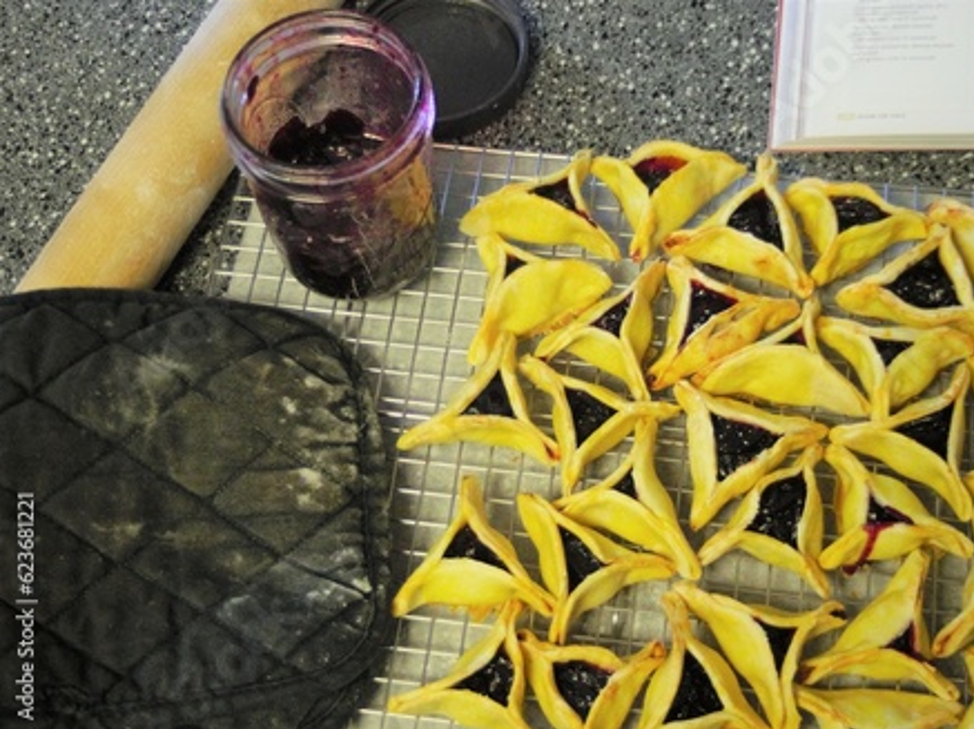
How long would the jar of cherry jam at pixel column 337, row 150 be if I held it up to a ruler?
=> Approx. 4.9 inches.
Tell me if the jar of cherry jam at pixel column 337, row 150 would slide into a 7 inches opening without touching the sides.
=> Yep.
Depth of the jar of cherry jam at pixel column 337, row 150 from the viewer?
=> Approx. 31.1 inches.
